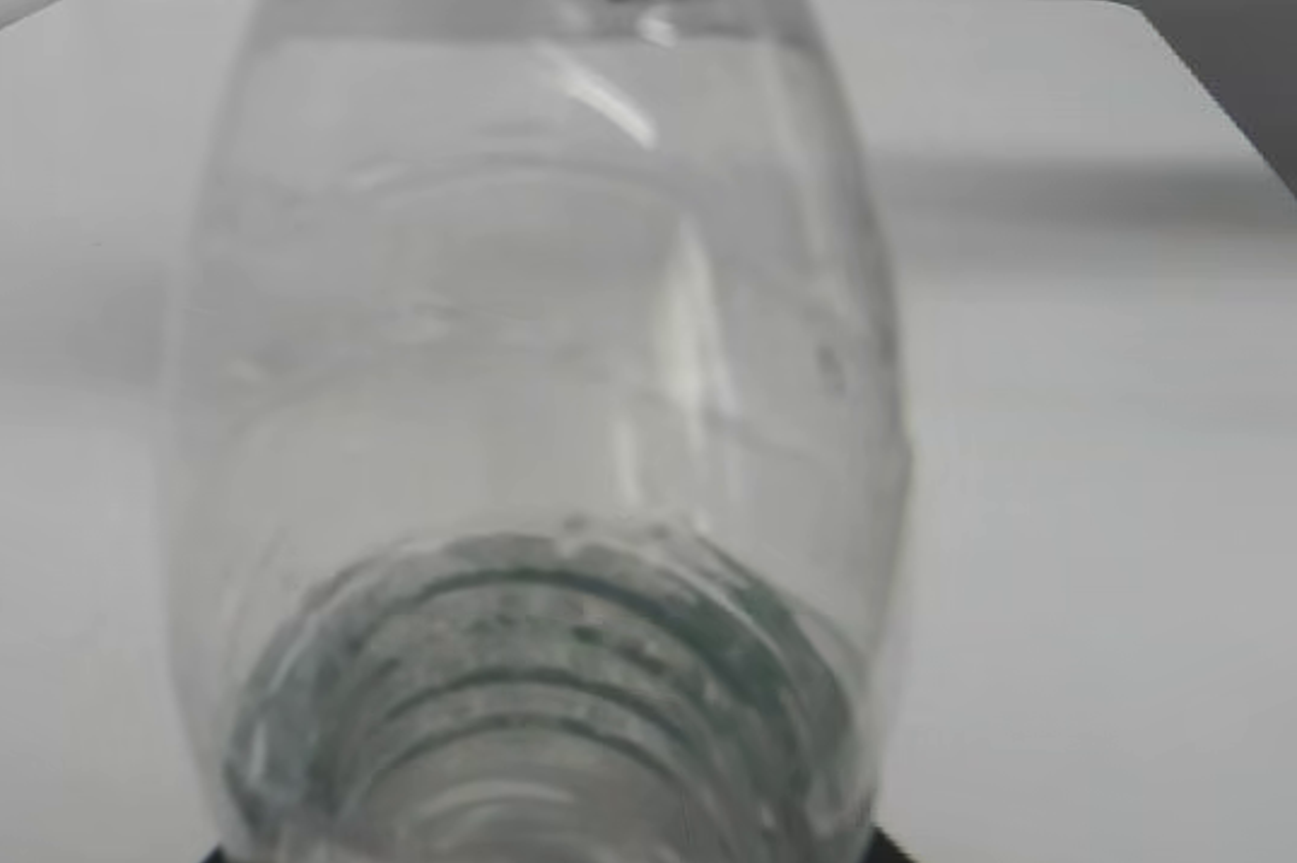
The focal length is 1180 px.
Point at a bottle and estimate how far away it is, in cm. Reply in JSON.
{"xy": [538, 454], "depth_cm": 29.1}
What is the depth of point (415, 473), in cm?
28.2
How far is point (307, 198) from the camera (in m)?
0.41
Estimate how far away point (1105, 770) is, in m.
0.20
